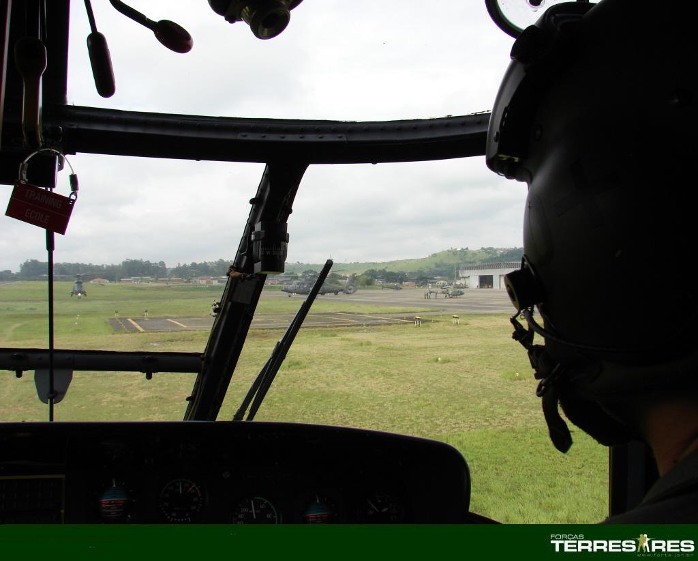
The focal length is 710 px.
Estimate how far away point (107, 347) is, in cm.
164.1
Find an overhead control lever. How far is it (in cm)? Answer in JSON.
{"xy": [30, 87], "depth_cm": 108.5}
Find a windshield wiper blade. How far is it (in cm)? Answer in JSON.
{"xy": [280, 353], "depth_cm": 154.3}
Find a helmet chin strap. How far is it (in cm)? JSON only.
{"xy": [564, 394], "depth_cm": 79.1}
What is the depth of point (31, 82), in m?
1.080
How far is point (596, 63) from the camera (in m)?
0.751
